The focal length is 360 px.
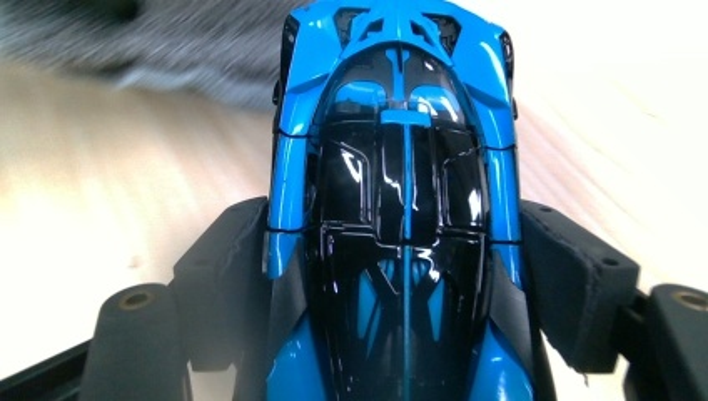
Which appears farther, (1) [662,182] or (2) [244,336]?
(1) [662,182]

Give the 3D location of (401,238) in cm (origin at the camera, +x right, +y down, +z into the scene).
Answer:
(1.0, 0.8, 7.3)

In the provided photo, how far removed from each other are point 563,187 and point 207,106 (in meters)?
0.188

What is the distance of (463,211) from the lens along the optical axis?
7.7 centimetres

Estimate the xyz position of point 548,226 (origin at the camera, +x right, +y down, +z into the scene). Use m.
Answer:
(0.041, 0.006, 0.076)

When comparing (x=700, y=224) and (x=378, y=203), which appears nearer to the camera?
(x=378, y=203)

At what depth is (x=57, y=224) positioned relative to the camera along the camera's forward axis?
0.592 feet

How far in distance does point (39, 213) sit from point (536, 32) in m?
0.283

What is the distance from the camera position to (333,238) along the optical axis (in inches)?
2.92

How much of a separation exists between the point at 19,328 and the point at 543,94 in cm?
27.7

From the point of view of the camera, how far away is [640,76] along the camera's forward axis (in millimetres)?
190

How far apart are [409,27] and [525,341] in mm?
77

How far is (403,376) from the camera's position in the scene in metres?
0.070

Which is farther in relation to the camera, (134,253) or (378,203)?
(134,253)

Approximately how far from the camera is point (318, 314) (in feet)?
0.243

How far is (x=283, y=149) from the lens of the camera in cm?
8.0

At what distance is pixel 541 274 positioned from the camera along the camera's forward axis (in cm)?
7.6
